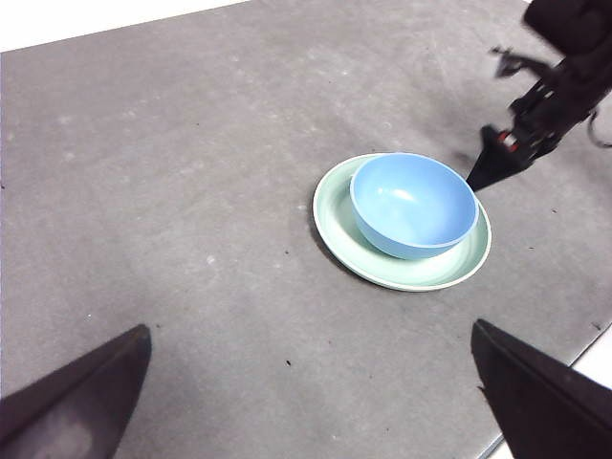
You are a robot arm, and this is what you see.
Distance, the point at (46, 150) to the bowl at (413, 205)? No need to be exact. 44 cm
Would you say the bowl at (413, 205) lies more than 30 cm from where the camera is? yep
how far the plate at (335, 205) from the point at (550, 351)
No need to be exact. 27 cm
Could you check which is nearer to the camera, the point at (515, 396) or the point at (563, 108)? the point at (515, 396)
